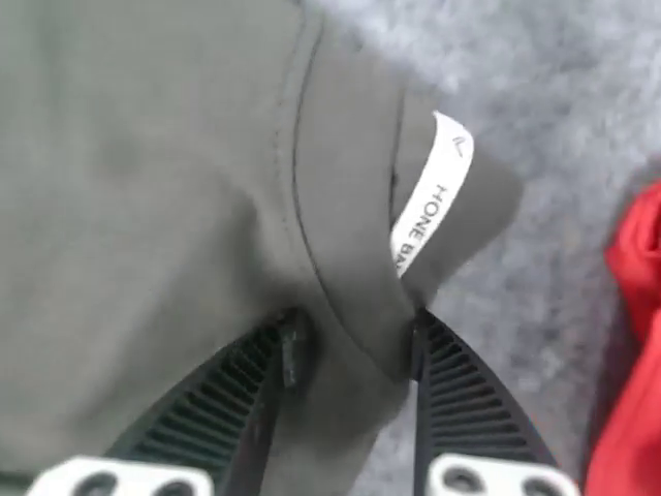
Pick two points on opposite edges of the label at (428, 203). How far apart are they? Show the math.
True span ≈ 4.1 cm
Edges: (405, 271), (457, 122)
Span in pixels = √((457 − 405)² + (271 − 122)²) = 158 px
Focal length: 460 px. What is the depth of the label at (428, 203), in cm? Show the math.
Distance from the camera = focal length × true span ÷ span in pixels = 460 × 4.1 ÷ 158 = 11.9 cm
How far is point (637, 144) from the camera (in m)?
0.13
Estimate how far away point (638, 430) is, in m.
0.12
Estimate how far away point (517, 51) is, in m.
0.12
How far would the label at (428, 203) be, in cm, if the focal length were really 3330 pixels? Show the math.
Distance from the camera = focal length × true span ÷ span in pixels = 3330 × 4.1 ÷ 158 = 86.4 cm
